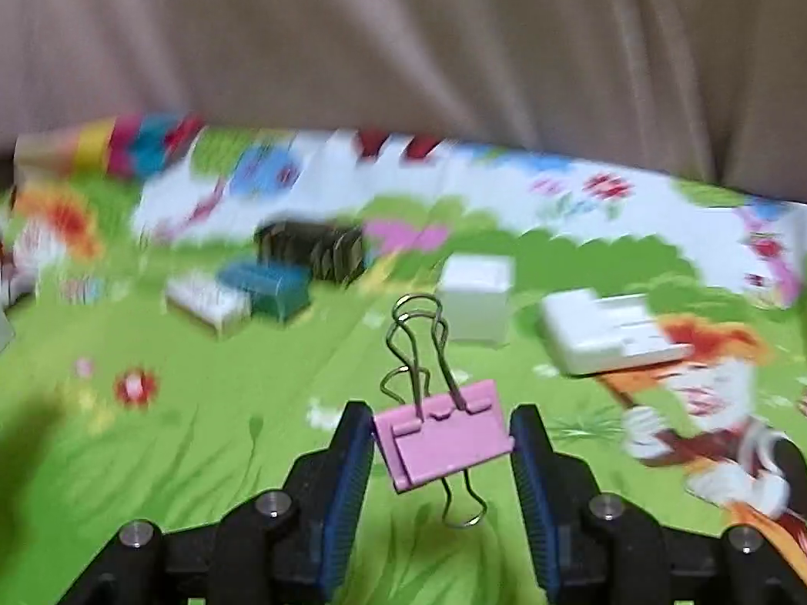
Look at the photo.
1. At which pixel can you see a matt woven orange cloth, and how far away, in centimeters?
I can't see the matt woven orange cloth here.
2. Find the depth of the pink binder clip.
11.0 centimetres.
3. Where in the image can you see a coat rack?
I don't see any coat rack in this image.
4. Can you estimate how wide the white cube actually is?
It measures about 4.0 centimetres.
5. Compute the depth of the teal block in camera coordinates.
That's 30.0 centimetres.
